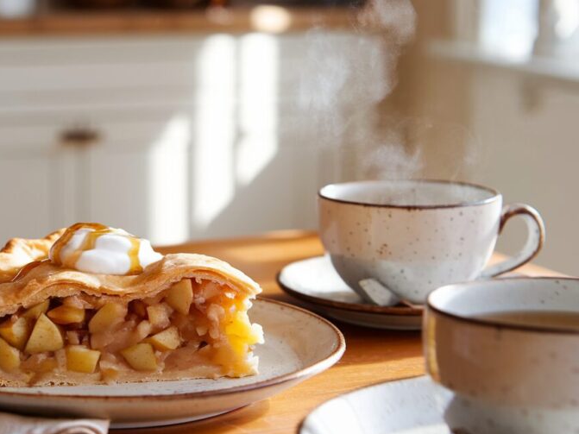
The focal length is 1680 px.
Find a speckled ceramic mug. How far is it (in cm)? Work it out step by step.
Pixel: (419, 233)
Edges: (320, 229), (543, 236)
Size in the image = sqrt((543 - 320)^2 + (236 - 229)^2) = 223 px
True size ≈ 11.2 cm
Distance = focal length * true size / size in the image = 1680 * 11.2 / 223 = 84.4 cm
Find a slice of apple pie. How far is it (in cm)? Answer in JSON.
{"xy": [102, 311], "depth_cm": 74.8}
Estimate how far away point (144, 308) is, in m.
0.758
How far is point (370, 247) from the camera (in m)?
0.847
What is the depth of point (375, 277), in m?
0.853
